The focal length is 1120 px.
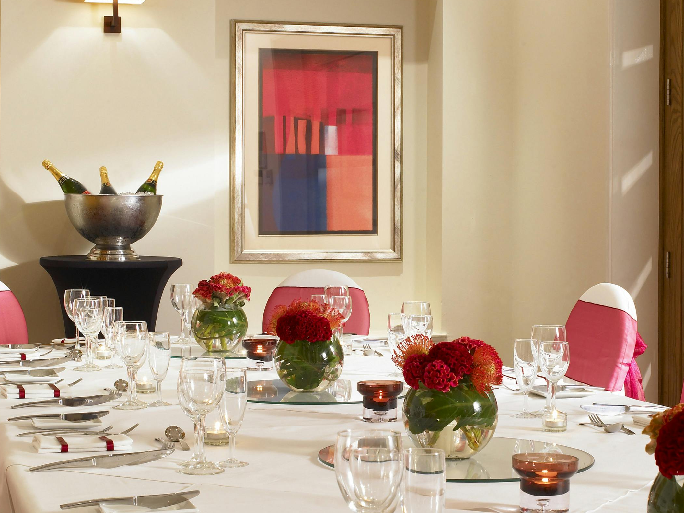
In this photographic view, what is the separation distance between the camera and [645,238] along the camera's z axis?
506 centimetres

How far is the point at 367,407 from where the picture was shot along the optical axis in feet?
7.59

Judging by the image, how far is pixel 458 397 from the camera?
182 centimetres

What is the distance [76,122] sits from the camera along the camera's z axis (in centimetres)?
537

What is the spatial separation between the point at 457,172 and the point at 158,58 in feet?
5.33

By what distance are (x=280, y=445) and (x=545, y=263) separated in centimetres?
371

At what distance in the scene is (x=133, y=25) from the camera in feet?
17.8

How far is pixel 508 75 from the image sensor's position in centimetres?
586

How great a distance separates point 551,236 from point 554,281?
0.23 meters

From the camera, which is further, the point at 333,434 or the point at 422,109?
the point at 422,109

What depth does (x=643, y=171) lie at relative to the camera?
16.6 ft

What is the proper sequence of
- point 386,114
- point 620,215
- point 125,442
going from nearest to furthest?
point 125,442 → point 620,215 → point 386,114

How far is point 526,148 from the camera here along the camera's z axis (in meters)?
5.77

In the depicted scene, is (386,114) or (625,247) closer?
(625,247)

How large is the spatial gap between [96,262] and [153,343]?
7.66ft

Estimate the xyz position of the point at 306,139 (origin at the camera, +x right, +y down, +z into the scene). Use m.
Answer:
(-0.19, -0.62, 5.93)

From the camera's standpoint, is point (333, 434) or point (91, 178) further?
point (91, 178)

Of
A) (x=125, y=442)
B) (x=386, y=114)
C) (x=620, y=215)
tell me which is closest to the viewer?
(x=125, y=442)

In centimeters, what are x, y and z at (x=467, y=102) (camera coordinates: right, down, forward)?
(65, -80, 580)

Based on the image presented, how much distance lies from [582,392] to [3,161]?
3475mm

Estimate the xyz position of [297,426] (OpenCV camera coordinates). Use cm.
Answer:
(-9, 34, 228)

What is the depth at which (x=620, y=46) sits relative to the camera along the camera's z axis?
16.3ft

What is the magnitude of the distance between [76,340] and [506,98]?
309cm
